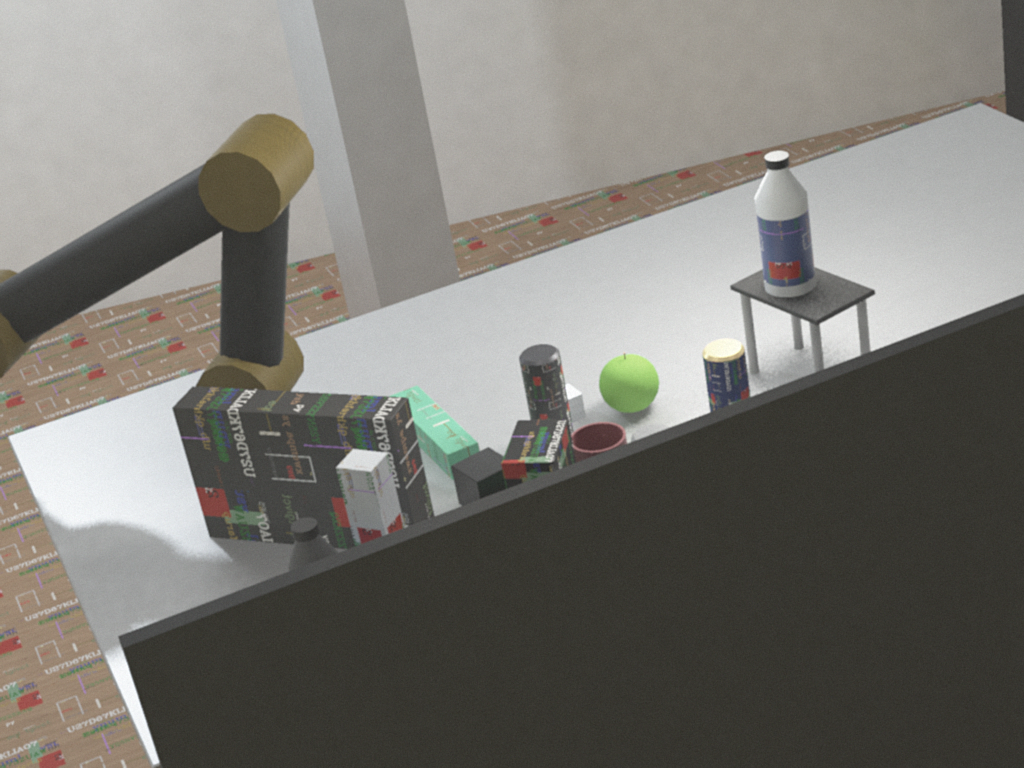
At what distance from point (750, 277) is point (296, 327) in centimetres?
228.3

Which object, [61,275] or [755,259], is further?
[755,259]

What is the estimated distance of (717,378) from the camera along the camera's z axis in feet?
7.92

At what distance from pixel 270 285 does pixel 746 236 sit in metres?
0.84

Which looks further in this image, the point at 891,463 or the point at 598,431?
the point at 598,431

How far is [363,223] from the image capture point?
4.03 meters

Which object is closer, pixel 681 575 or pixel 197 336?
pixel 681 575

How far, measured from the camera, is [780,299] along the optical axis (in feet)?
8.23

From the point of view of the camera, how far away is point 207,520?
2471 mm

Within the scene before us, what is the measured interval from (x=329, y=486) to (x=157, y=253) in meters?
0.38

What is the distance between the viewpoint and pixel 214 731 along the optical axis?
172.8cm

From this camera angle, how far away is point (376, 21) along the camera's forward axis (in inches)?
152.30

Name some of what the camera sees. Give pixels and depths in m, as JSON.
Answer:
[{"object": "bottle", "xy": [784, 230], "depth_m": 2.465}]

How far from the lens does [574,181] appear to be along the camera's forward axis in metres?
5.10

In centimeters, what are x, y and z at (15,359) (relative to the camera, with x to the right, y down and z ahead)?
(-64.7, -3.2, 253.8)

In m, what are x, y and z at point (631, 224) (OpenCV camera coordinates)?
(0.190, -0.253, 3.094)

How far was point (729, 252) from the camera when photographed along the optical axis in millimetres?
2950

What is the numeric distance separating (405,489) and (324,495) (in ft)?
0.38
